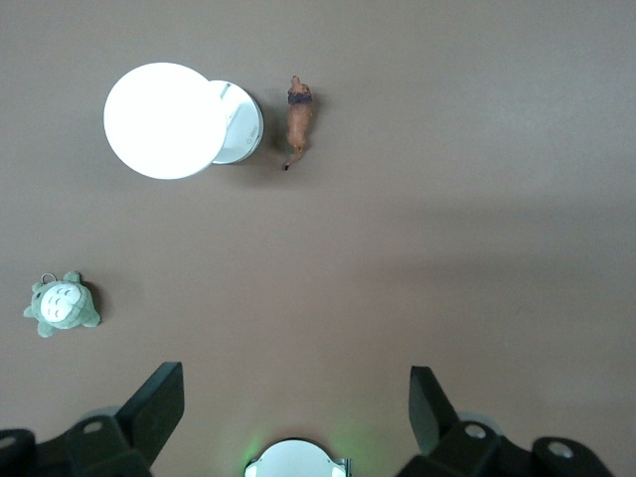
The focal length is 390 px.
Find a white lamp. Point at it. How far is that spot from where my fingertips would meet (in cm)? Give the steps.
Where the fingertips would meet: at (296, 388), depth ~ 16.4 cm
White lamp: at (173, 121), depth ~ 37.8 cm
Ahead = object depth - fingertip depth = 37.8 - 16.4 = 21.4 cm
Right of the fingertips ~ -13.5 cm
Down from the fingertips ~ -18.2 cm
Distance = sqrt(ahead**2 + right**2 + down**2) = sqrt(21.4**2 + (-13.5)**2 + (-18.2)**2) = 31.2 cm
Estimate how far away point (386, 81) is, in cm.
57.5
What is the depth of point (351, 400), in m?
0.69
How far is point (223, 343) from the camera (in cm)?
67.3
